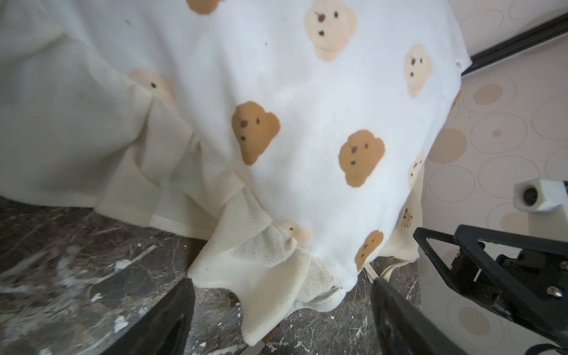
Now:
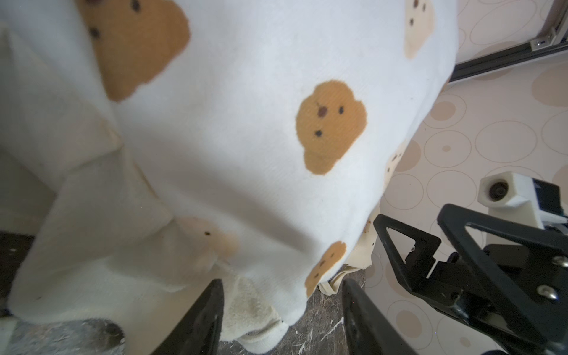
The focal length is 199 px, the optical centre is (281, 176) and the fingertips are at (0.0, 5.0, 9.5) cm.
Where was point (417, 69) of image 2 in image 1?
[423, 101]
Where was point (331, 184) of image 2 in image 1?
[365, 192]
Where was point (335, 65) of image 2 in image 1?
[359, 121]
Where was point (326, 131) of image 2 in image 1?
[358, 160]
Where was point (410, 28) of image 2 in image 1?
[411, 78]
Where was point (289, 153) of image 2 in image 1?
[336, 177]
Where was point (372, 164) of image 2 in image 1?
[394, 175]
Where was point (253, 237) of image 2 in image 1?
[319, 229]
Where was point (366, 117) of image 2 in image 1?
[384, 146]
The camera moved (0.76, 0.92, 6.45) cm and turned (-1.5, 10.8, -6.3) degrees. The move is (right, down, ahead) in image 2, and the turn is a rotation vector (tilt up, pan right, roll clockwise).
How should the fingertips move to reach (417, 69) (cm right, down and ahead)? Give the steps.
In image 1: (423, 101)
Lens distortion: small
With the camera's turn undone = (423, 101) rotated by (1.5, -10.8, 6.3) degrees = (380, 116)
Disparity in y = 116 - 69 = 47 px
Pixels from centre = 116 - 176 = -60 px
Depth = (focal length * move down - pixels from centre * move ahead) / disparity = (199 * 0.92 - (-60) * 6.45) / 47 = (183.08 - (-387)) / 47 = 570.08 / 47 = 12.1 cm
Right of the camera ≈ 8.3 cm
Down from the camera ≈ -6.1 cm
Offset = (right, down, depth) - fingertips = (8.3, -6.1, 12.1) - (0.0, 5.0, 9.5) = (8.3, -11.1, 2.6) cm
Is that point where the fingertips would close? no
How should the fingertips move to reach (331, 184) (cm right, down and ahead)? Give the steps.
In image 1: (365, 192)
Lens distortion: small
With the camera's turn undone = (365, 192) rotated by (1.5, -10.8, 6.3) degrees = (322, 193)
Disparity in x = 322 - 331 = -9 px, too small to triangulate
Depth ≈ 10.5 cm
Right of the camera = (x - centre x) * depth / focal length = (331 - 281) * 10.5 / 199 = 2.6 cm
Down from the camera = (y - centre y) * depth / focal length = (184 - 176) * 10.5 / 199 = 0.4 cm
Offset = (right, down, depth) - fingertips = (2.6, 0.4, 10.5) - (0.0, 5.0, 9.5) = (2.6, -4.6, 1.0) cm
Is that point where the fingertips would close? no
